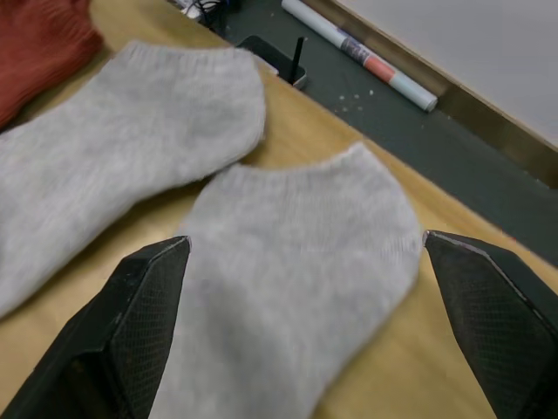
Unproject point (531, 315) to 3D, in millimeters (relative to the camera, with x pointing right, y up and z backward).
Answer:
(46, -20, -61)

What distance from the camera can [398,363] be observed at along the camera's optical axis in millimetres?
128

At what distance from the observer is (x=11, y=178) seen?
0.504ft

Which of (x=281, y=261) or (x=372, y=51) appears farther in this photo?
(x=372, y=51)

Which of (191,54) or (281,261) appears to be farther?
(191,54)

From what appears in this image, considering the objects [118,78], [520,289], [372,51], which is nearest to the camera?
[520,289]

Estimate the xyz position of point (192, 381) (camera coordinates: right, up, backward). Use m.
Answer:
(-0.030, -0.060, -0.117)

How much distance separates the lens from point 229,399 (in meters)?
0.12

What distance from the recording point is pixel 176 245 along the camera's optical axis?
95mm

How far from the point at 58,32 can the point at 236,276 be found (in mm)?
180

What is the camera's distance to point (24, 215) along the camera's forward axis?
0.15 metres

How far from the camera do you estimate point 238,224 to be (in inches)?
5.86

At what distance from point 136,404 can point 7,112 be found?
171 mm

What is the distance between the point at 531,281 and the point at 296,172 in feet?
0.35

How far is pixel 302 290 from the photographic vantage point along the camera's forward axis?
0.14 meters

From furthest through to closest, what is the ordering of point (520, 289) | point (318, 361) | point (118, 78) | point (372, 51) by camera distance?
point (372, 51), point (118, 78), point (318, 361), point (520, 289)

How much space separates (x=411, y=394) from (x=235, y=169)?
117 millimetres

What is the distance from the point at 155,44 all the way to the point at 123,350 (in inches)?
7.54

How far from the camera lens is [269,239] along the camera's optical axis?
146mm

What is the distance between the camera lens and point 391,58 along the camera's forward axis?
3.303ft

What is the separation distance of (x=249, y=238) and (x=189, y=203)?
0.03m

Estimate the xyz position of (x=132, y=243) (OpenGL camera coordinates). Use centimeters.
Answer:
(-6.3, -1.5, -14.6)
